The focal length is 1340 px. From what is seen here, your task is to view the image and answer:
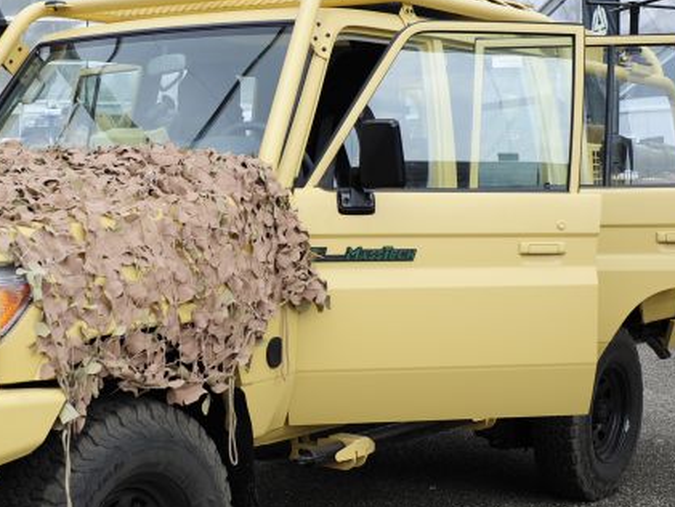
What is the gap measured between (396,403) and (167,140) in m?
1.25

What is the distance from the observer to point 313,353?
15.0 ft

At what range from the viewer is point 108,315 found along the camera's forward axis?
357 cm

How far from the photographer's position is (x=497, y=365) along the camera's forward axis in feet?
16.9

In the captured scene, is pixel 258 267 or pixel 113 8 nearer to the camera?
pixel 258 267

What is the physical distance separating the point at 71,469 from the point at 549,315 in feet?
7.67

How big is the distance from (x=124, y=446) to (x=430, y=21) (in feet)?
7.15

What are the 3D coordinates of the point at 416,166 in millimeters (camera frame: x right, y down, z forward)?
(276, -315, 4933)

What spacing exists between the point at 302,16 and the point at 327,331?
110cm

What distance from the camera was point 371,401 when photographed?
15.8 ft

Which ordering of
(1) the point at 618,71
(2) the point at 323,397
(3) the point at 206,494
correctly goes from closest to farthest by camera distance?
1. (3) the point at 206,494
2. (2) the point at 323,397
3. (1) the point at 618,71

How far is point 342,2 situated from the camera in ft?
16.6

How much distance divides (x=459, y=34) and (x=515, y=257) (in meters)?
0.85

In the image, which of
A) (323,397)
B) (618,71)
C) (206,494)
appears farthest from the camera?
(618,71)

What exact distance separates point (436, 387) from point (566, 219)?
0.86m

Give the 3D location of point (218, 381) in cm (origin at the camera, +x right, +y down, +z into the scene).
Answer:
(-35, 38, 398)

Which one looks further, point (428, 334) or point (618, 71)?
point (618, 71)

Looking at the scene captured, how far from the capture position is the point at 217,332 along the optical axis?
3972 millimetres

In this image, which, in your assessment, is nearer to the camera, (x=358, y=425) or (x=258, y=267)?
(x=258, y=267)

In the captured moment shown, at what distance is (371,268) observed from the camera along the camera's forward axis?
474cm

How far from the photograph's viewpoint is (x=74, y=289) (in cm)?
347

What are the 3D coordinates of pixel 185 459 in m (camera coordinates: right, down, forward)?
(-0.43, 0.59, 3.80)

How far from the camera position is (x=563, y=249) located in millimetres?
5301
